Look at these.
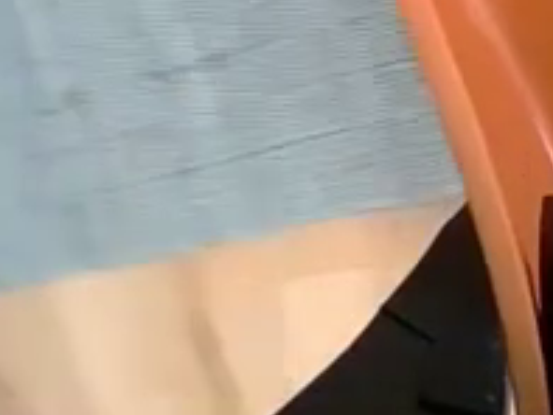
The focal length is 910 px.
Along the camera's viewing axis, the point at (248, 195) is 23 centimeters out.
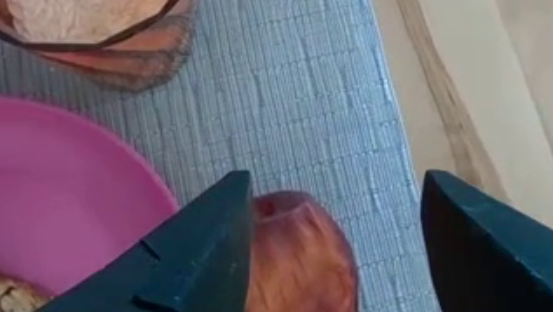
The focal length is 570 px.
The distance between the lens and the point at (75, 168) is 28 centimeters.
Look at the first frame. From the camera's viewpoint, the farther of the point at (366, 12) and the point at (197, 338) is the point at (197, 338).
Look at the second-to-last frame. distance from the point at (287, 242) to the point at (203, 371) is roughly 5 centimeters
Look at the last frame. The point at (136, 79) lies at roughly 25 centimeters from the camera.
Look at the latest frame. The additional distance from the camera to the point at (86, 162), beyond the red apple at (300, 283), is 4 centimeters.
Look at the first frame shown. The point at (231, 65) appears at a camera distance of 22 centimeters.
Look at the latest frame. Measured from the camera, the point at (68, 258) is 28 centimeters away.
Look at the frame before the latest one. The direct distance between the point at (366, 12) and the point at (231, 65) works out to 4 centimeters.
